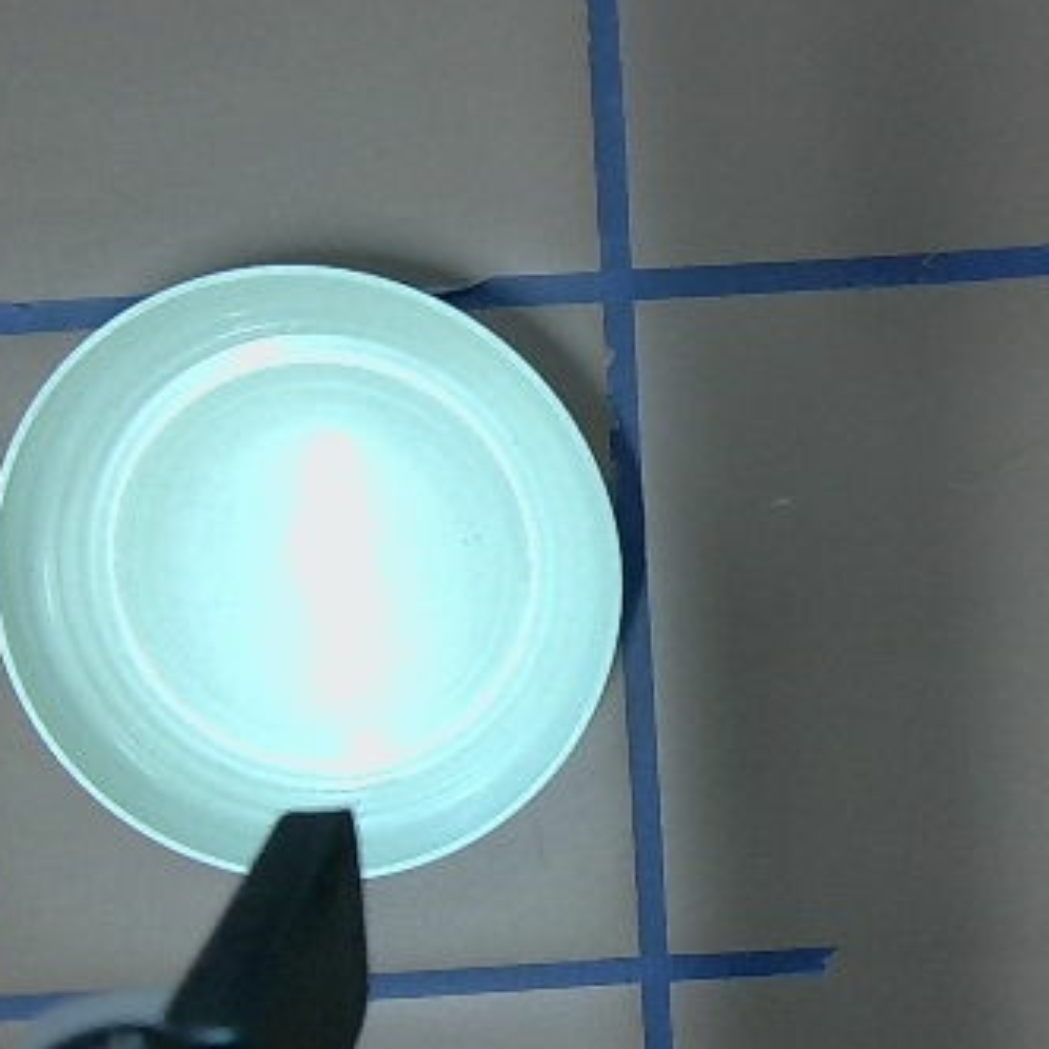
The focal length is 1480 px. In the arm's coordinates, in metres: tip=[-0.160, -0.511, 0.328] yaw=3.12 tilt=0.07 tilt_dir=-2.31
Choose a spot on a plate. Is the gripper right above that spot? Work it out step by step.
Plate: at (308, 557)
Going straight down, the gripper lands at: (709, 453)
Error right in the picture ≈ -0.130 m
Error up in the picture ≈ -0.031 m
Picture right, in the arm's axes = (cos(yaw), sin(yaw)) = (cos(3.12), sin(3.12)) = (-1.000, 0.022)
Picture up, in the arm's axes = (-sin(yaw), cos(yaw)) = (-0.022, -1.000)
Move = error right × picture right + error up × picture up = -0.130 × (-1.000, 0.022) + (-0.031) × (-0.022, -1.000) = (0.131, 0.028) m
Goal = tip + move = (-0.160, -0.511) + (0.131, 0.028) = (-0.029, -0.483) m
Distance to move = √(0.131² + 0.028²) = 0.134 m
Lined up (within 0.02 m)? 0.134 ≥ 0.02, so no
